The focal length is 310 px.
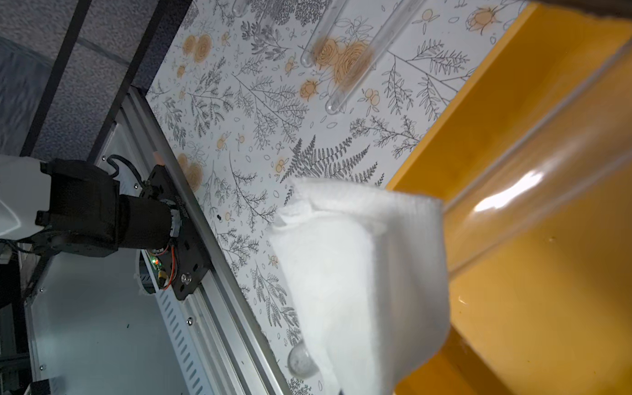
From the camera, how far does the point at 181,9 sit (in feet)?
1.99

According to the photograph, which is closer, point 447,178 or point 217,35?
point 447,178

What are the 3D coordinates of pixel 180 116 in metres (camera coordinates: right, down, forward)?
(-0.196, -0.110, 0.499)

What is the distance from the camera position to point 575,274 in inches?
6.48

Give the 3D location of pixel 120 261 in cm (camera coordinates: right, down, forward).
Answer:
(-31.4, 10.0, 54.0)

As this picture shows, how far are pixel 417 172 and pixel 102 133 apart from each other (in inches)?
26.46

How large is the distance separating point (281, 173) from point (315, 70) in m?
0.11

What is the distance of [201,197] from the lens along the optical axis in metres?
0.43

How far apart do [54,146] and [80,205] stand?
0.38 metres

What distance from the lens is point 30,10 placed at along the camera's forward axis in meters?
0.52

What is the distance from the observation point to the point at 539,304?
0.568 ft

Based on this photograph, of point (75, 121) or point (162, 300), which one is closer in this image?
point (162, 300)

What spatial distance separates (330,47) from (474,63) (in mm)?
152

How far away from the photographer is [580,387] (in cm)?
15.2

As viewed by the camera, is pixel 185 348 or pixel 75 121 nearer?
pixel 185 348

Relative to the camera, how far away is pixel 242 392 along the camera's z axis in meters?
0.33

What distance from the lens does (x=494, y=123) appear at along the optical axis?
0.643ft
